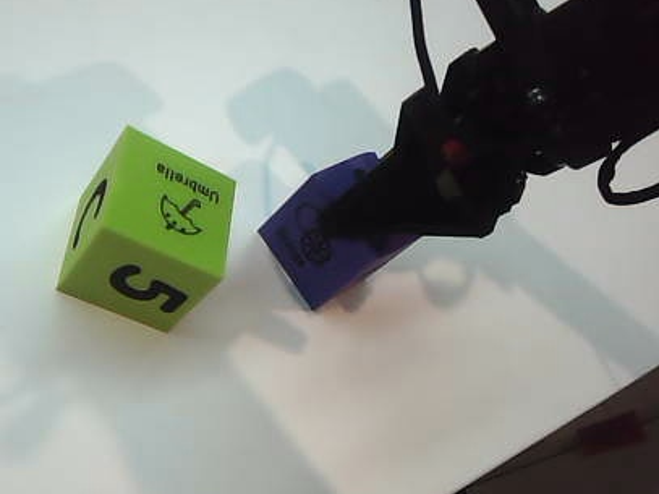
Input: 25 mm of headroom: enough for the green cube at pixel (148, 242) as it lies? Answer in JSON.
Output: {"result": false}
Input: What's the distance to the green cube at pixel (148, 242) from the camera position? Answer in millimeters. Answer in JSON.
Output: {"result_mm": 261}
